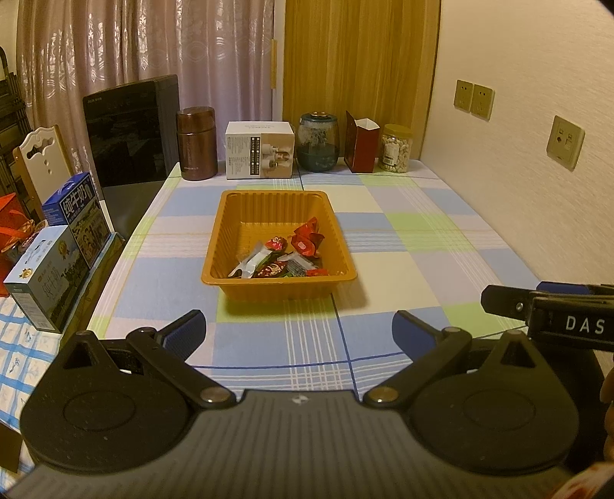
Input: What's nearer the camera in this picture, pixel x=423, y=218 or pixel x=308, y=138?
Output: Closer: pixel x=423, y=218
Input: how far is it pixel x=367, y=218 to pixel x=308, y=138
Output: Roughly 308 millimeters in a straight line.
Input: Range to pixel x=155, y=344?
Output: Estimated at 82 millimeters.
Input: For pixel x=316, y=37 and pixel x=71, y=109, whose distance to the camera is larger?
Output: The farther one is pixel x=71, y=109.
Input: Depth estimate for pixel x=367, y=218, please.
Output: About 631 millimeters from the camera.
Input: For this image, determine the depth of pixel x=431, y=43.
Output: Estimated at 710 millimeters.
Input: Compute the norm of the vector from pixel x=155, y=344 to pixel x=71, y=109.
Output: Straight line: 2112 millimeters.
